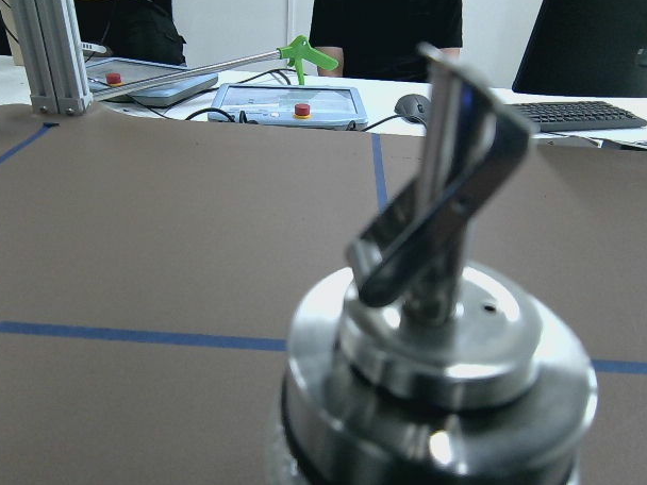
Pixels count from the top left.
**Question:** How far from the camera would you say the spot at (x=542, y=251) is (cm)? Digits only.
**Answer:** 42.5

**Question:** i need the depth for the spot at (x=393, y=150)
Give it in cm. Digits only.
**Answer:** 60.2

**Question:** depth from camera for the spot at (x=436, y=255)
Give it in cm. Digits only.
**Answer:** 7.1

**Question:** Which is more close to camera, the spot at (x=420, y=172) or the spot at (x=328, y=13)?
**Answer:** spot at (x=420, y=172)

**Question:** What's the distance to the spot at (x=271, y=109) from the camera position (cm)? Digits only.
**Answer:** 93.5

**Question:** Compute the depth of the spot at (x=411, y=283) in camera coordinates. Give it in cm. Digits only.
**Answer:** 7.4

